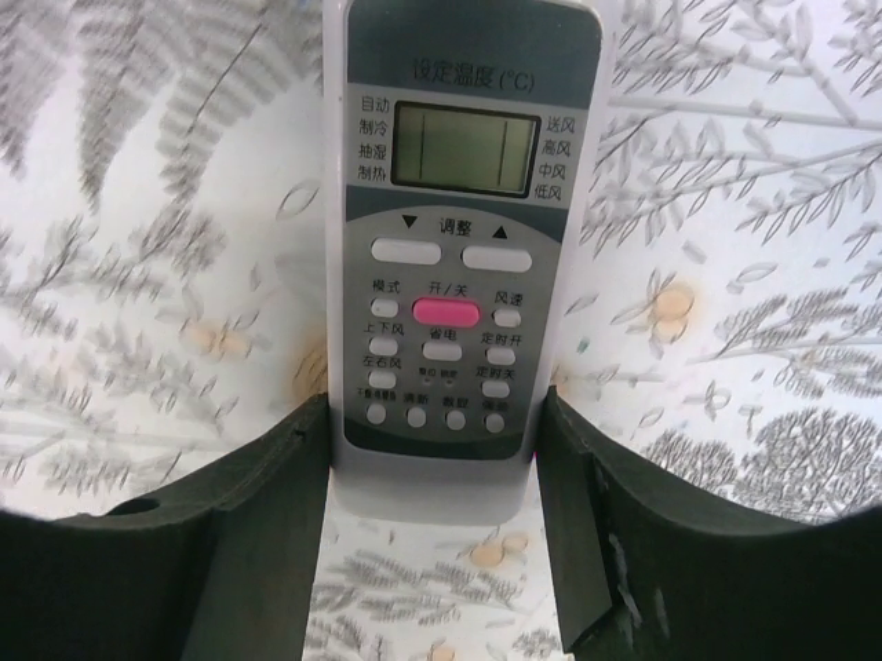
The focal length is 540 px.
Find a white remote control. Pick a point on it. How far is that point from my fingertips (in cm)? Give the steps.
Where the fingertips would meet: at (436, 406), depth: about 14.9 cm
White remote control: at (463, 103), depth: about 9.7 cm
Ahead = object depth - fingertip depth = 9.7 - 14.9 = -5.2 cm
Right of the fingertips: about 0.5 cm
Down from the fingertips: about -6.1 cm
Total distance = sqrt(ahead^2 + right^2 + down^2) = sqrt((-5.2)^2 + 0.5^2 + (-6.1)^2) = 8.0 cm
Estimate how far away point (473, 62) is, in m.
0.094
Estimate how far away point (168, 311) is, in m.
0.145
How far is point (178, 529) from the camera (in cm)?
5.8
